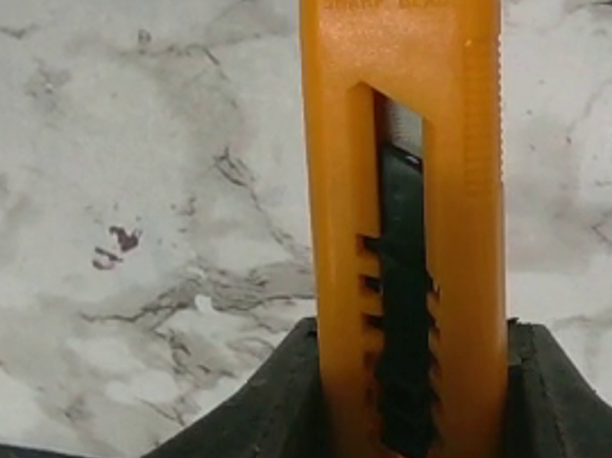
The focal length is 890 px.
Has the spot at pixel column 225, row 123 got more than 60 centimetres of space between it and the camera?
no
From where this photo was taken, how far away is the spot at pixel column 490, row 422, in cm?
11 centimetres
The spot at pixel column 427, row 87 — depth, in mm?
98 millimetres
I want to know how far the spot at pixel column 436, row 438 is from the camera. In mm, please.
108 millimetres
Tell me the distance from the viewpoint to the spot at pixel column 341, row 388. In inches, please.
4 inches
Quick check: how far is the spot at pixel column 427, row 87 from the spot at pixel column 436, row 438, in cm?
4 centimetres
